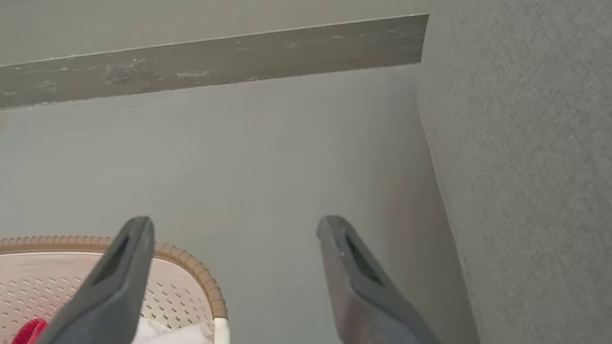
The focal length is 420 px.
What's the 3D distance the spot at (545, 335) to the spot at (391, 56) in m?
=> ~0.454 m.
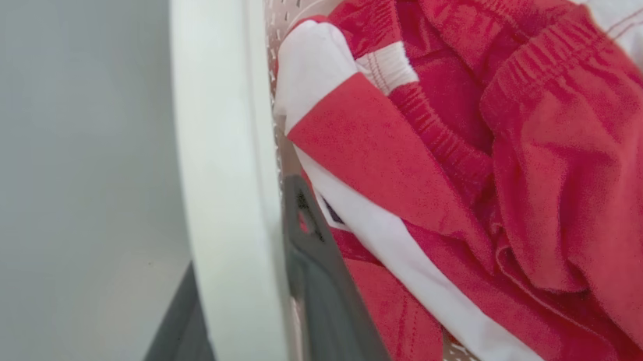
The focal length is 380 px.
What's the 3D distance the spot at (102, 212) to the spot at (53, 215) in m?
=> ~0.025 m.
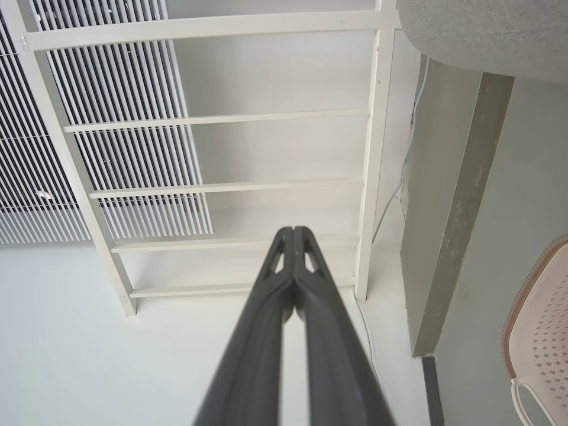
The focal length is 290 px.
What's the 3D distance the spot at (187, 318) to the spot at (63, 223) in m?
=> ~0.613 m.
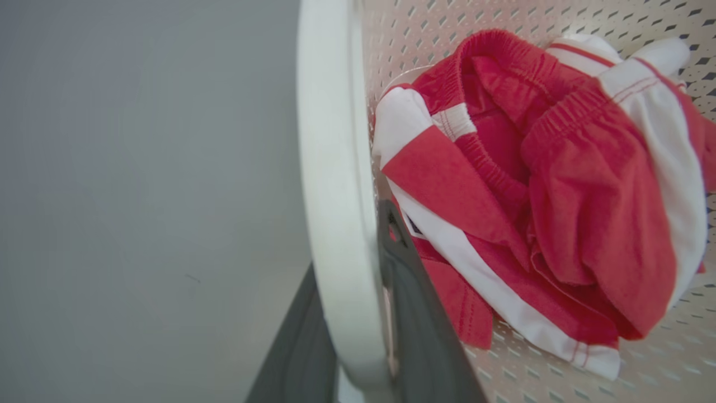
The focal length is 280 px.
What's the 3D distance the spot at (246, 279) to the spot at (108, 336) in m?
=> ~0.132 m.
